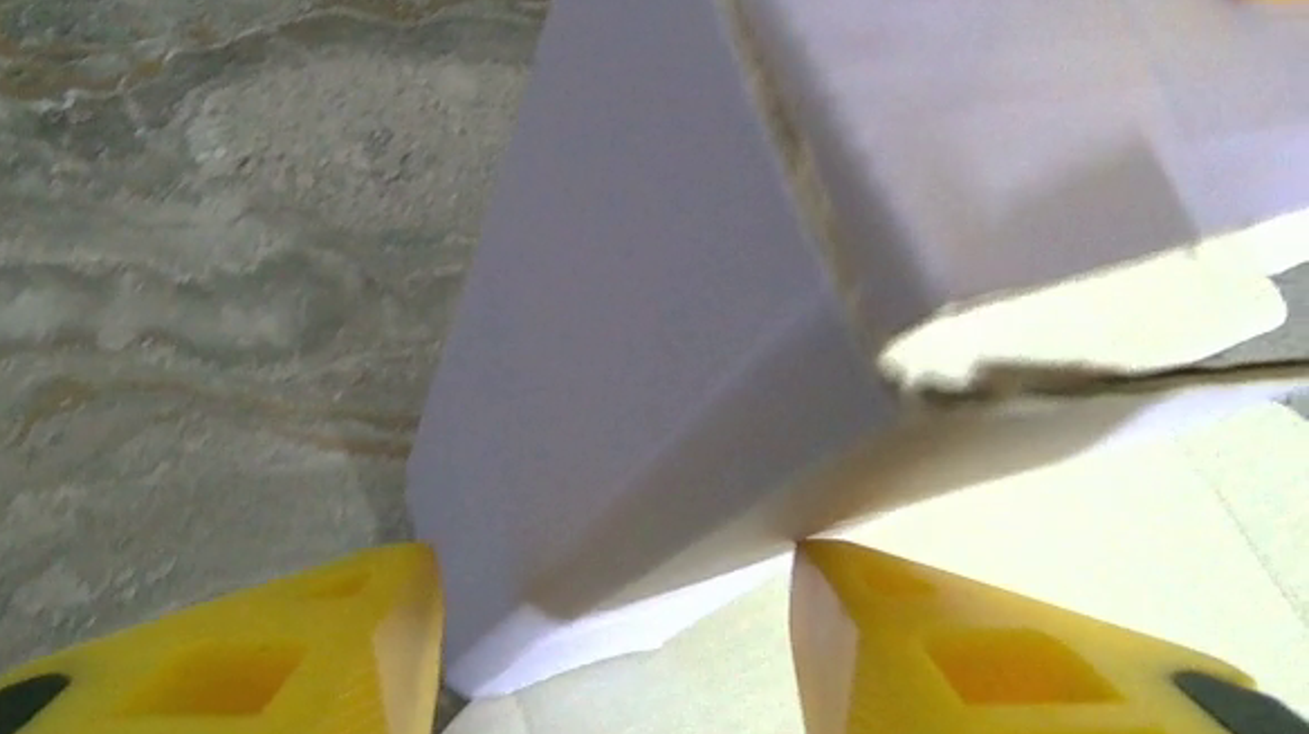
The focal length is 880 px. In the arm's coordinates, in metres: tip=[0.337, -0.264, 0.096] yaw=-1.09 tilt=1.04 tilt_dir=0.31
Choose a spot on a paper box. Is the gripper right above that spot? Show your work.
Paper box: at (771, 126)
Where the gripper would land: (613, 593)
Offset right in the picture: about -0.008 m (measured parallel to the ground, though from here the point appears right of the landing spot)
Offset up in the picture: about 0.013 m
Picture right, in the arm's axes = (cos(yaw), sin(yaw)) = (cos(-1.09), sin(-1.09)) = (0.462, -0.887)
Picture up, in the arm's axes = (-sin(yaw), cos(yaw)) = (0.887, 0.462)
Move = offset right * picture right + offset up * picture up = -0.008 * (0.462, -0.887) + 0.013 * (0.887, 0.462) = (0.008, 0.013) m
Target = tip + move = (0.337, -0.264) + (0.008, 0.013) = (0.345, -0.251) m
Distance to move = sqrt(0.008^2 + 0.013^2) = 0.015 m
Lined up (within 0.02 m)? 0.015 < 0.02, so yes
